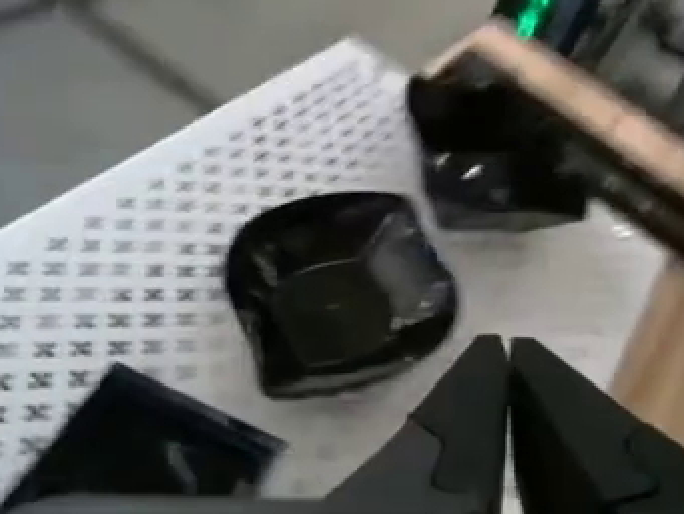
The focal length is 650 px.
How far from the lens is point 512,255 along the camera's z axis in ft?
0.987

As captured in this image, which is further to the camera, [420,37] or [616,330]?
[420,37]

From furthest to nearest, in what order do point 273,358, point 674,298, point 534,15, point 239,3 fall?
point 239,3 > point 534,15 > point 674,298 > point 273,358

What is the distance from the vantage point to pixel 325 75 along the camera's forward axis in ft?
1.125

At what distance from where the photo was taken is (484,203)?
0.927 ft

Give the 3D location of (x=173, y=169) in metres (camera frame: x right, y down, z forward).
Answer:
(-0.067, -0.036, 0.282)

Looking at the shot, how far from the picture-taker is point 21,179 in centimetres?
154.5

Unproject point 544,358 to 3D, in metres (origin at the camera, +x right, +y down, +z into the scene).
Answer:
(0.030, 0.015, 0.092)

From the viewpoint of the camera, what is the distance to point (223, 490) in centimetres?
20.3

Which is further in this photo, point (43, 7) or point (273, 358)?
point (43, 7)

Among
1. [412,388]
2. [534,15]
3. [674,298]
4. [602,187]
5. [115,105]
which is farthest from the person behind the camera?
[534,15]

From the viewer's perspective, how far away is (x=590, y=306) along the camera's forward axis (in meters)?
0.293

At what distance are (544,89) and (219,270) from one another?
523 millimetres

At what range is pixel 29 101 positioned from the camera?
5.567 ft

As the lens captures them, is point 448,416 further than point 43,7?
No

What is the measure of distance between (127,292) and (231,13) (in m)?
2.030

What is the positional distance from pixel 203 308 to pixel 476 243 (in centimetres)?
12.4

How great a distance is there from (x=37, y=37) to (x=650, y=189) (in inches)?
67.87

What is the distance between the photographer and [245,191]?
0.936 feet

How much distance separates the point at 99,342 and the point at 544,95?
561 millimetres

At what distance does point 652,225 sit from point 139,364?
513 millimetres

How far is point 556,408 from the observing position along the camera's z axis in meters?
0.076

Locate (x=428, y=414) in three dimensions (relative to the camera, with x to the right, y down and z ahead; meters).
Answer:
(0.010, 0.018, 0.074)
